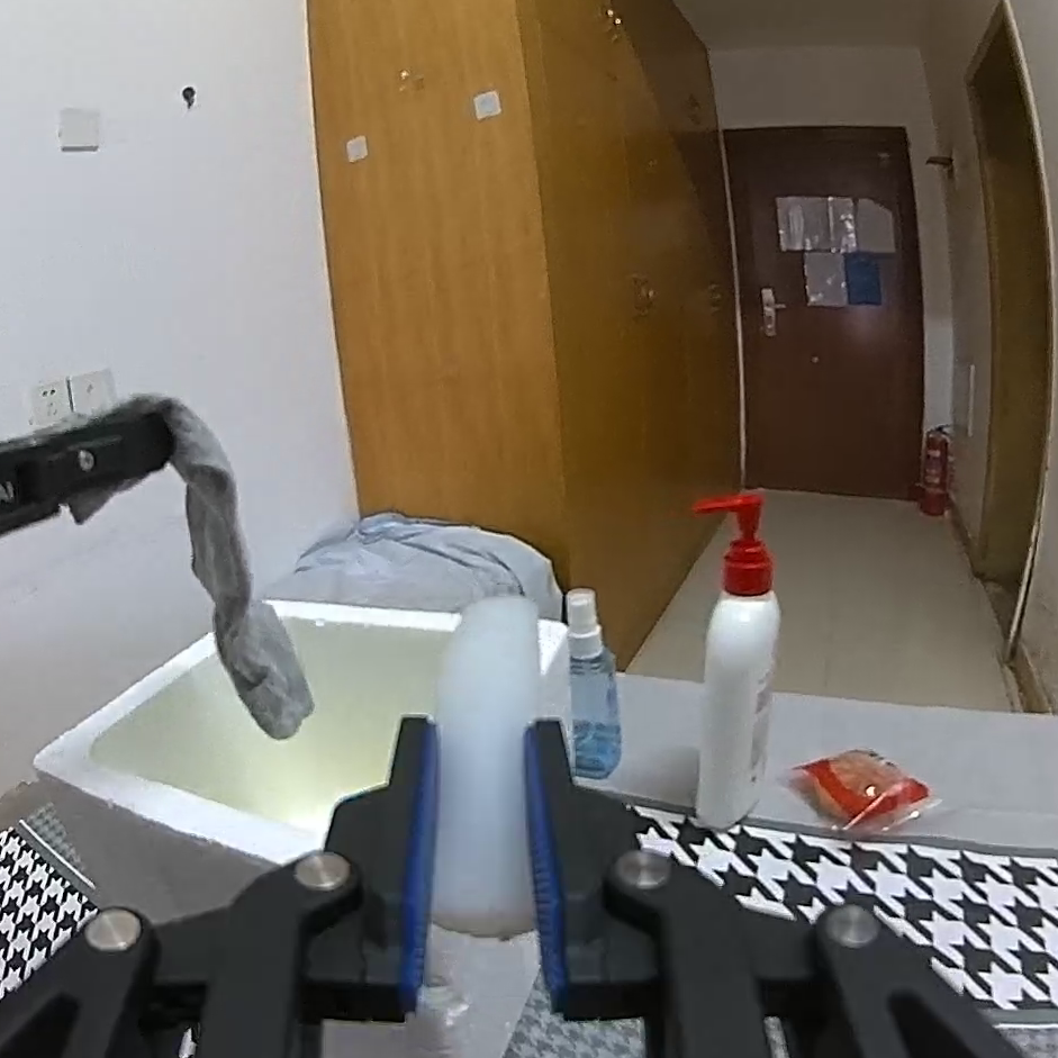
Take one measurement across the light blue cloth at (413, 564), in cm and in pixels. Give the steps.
True size ≈ 61.7 cm
Opposite edges: (297, 559), (553, 570)
Size in the image = √((553 − 297)² + (570 − 559)²) = 256 px
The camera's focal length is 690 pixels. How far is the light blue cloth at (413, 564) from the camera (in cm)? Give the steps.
Depth = focal length × true size / size in the image = 690 × 61.7 / 256 = 166.3 cm
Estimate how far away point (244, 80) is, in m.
1.25
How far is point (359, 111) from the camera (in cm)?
140.0
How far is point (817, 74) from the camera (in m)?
2.68
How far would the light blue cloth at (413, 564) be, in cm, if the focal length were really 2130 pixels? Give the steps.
Depth = focal length × true size / size in the image = 2130 × 61.7 / 256 = 513.4 cm
